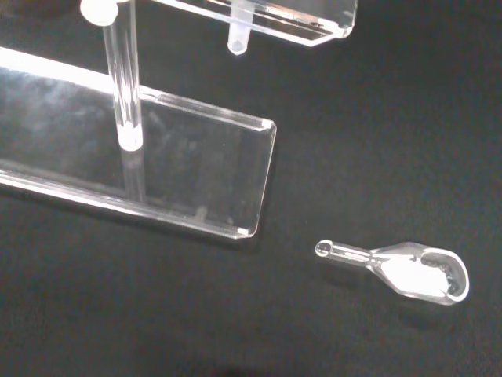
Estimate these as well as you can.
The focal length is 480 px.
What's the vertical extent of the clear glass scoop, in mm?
19 mm

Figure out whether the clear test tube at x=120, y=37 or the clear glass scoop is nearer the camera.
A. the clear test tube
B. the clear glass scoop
A. the clear test tube

